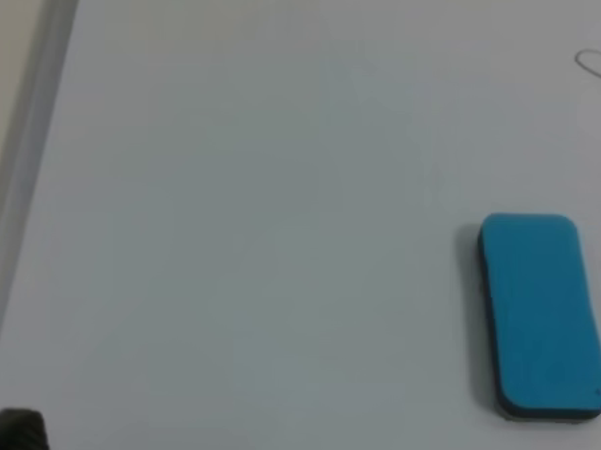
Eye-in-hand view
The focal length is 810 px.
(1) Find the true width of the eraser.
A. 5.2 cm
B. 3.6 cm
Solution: A.
